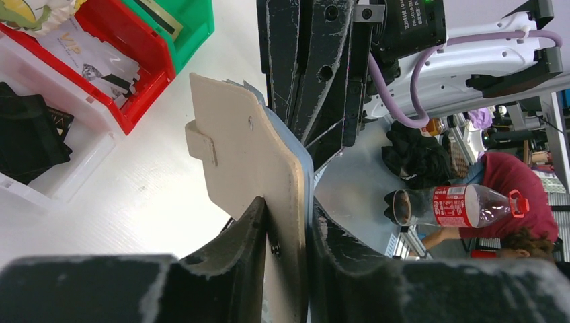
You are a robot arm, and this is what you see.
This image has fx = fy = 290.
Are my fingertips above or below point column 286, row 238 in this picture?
above
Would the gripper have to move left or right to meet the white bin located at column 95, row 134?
left
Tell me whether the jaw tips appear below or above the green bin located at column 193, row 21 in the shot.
below
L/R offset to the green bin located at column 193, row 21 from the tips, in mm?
155mm left
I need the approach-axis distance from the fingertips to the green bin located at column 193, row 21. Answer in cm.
40.3cm
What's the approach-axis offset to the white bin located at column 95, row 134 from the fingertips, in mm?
187mm
